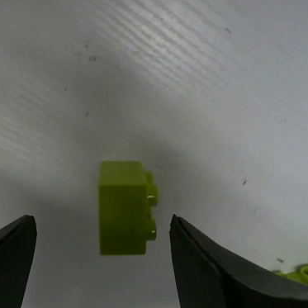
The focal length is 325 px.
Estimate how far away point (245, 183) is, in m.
0.156
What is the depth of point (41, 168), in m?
0.151
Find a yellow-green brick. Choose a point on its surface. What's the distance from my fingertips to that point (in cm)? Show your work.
Where the fingertips would meet: pixel (102, 224), depth ≈ 14.9 cm
Yellow-green brick: pixel (125, 208), depth ≈ 12.5 cm
Forward = object depth − fingertip depth = 12.5 − 14.9 = -2.4 cm
Right of the fingertips ≈ 1.0 cm
Down from the fingertips ≈ -0.9 cm
Total distance = √(forward² + right² + down²) = √((-2.4)² + 1.0² + (-0.9)²) = 2.8 cm
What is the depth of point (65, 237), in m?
0.164
